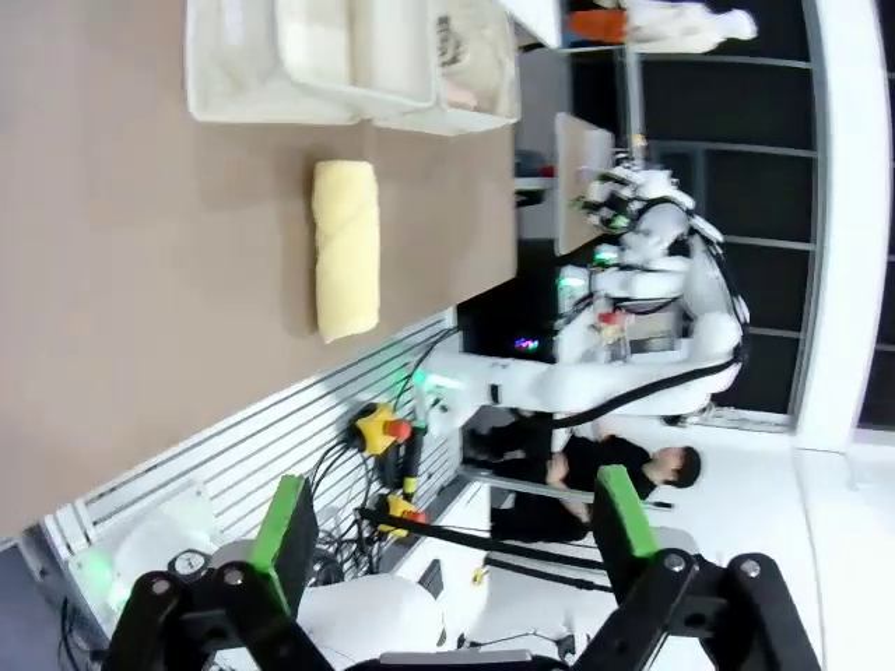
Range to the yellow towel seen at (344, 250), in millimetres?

Around 590 mm.

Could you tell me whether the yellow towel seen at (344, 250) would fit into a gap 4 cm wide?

nope

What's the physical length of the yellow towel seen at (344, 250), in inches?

It measures roughly 8.3 in.

